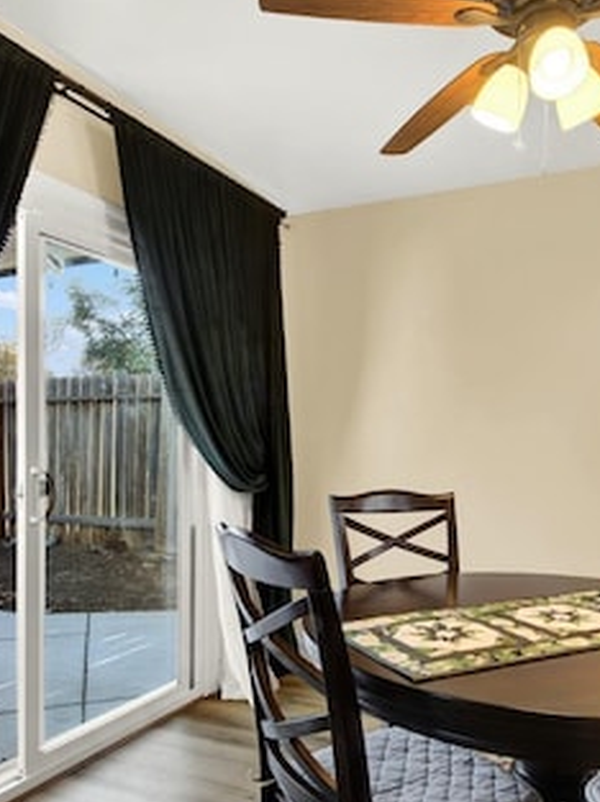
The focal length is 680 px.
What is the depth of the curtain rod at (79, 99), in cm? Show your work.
Opposite edges: (53, 81), (112, 115)
Physical size ≈ 22.7 cm
Apparent size = √((112 - 53)² + (115 - 81)²) = 68 px
Depth = focal length · physical size / apparent size = 680 · 22.7 / 68 = 227.0 cm
